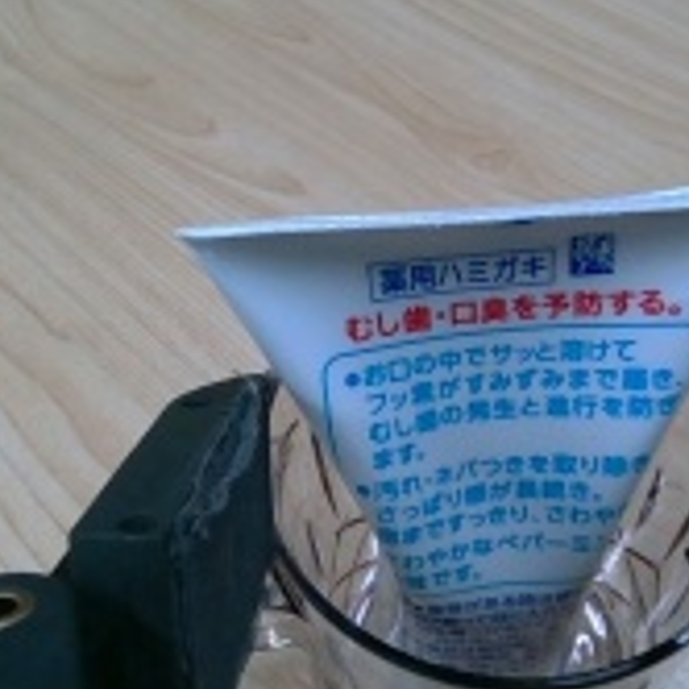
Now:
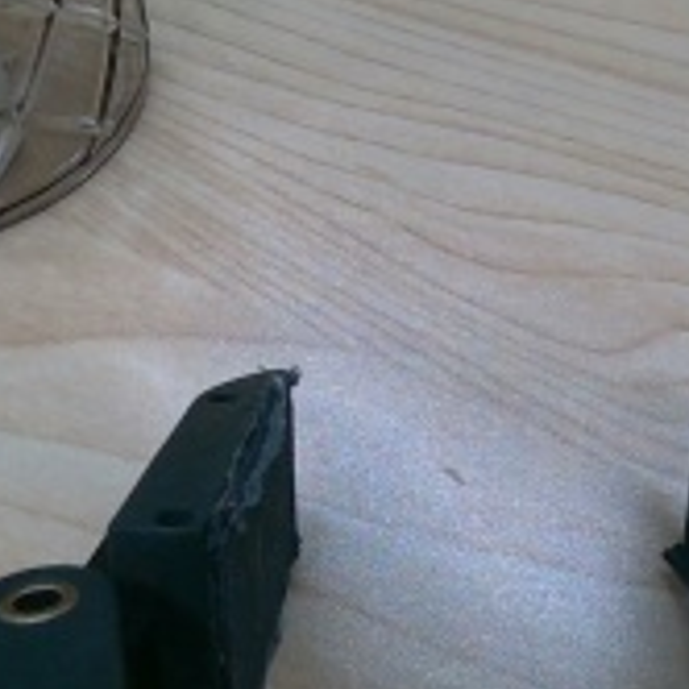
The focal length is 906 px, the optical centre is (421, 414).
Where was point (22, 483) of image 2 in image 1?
out of view
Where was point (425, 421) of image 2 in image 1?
out of view
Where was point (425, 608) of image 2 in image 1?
out of view
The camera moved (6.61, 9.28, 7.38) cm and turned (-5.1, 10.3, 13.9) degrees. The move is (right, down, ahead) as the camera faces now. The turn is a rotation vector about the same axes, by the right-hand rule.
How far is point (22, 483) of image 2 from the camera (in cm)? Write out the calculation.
Match in image 1: out of view, so can't triangulate
Depth ~ 11.3 cm
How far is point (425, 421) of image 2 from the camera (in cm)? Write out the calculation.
Match in image 1: out of view, so can't triangulate
Depth ~ 11.8 cm
